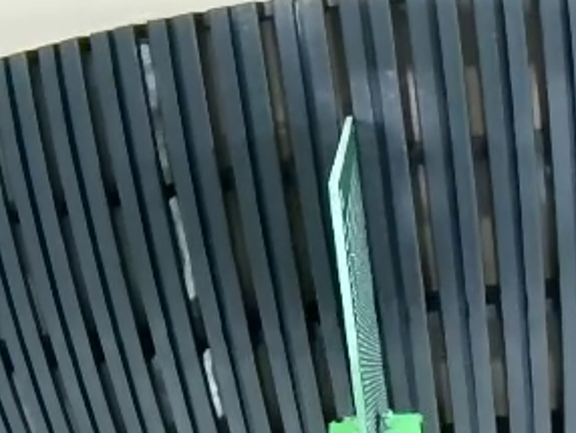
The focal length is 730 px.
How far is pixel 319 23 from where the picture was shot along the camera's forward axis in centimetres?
17.0

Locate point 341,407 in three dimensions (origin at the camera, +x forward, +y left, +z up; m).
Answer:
(0.196, -0.014, -0.053)

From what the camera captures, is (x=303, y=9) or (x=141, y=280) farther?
(x=141, y=280)

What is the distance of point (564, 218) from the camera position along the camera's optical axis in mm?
173

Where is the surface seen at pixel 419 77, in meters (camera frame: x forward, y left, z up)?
(0.170, -0.031, 0.033)

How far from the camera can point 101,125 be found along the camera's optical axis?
7.43 inches

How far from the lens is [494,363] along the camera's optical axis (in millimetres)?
189

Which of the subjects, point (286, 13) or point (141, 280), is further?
point (141, 280)

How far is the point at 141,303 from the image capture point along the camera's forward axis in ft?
0.651

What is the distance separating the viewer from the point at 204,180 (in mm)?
185

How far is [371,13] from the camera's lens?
0.168m

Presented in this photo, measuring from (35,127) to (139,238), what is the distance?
0.136 ft

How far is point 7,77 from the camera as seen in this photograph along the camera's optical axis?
0.187 m

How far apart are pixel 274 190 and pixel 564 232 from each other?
0.241 ft

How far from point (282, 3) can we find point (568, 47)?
0.229 feet

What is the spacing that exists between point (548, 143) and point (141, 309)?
117 millimetres

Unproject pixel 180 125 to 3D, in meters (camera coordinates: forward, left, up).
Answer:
(0.182, 0.027, 0.023)

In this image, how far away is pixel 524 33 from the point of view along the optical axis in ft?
0.537

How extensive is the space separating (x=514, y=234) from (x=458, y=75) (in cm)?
4.2
